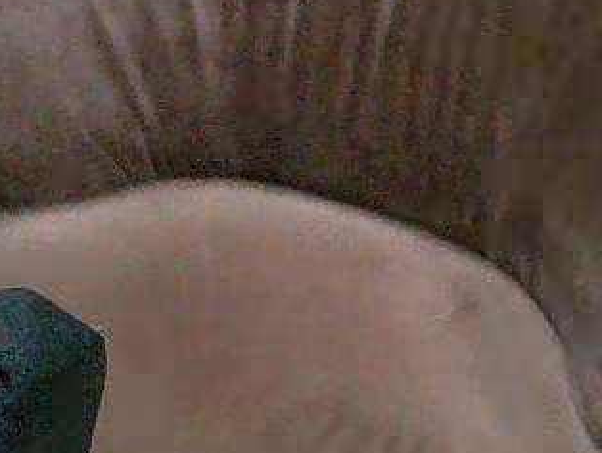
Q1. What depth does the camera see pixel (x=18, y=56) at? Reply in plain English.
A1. From the look of it, pixel (x=18, y=56) is 748 millimetres from the camera.

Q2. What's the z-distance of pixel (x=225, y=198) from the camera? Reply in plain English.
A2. Pixel (x=225, y=198) appears at a camera distance of 794 millimetres.

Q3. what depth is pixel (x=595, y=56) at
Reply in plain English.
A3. The depth at pixel (x=595, y=56) is 597 millimetres.

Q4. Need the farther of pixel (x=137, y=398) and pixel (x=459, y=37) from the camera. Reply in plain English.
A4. Between pixel (x=137, y=398) and pixel (x=459, y=37), the more distant from the lens is pixel (x=459, y=37).

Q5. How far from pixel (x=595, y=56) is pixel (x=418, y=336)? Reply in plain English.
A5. A straight line from pixel (x=418, y=336) to pixel (x=595, y=56) would be 250 millimetres long.

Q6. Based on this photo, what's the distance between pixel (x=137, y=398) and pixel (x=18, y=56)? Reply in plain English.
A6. The distance of pixel (x=137, y=398) from pixel (x=18, y=56) is about 388 millimetres.

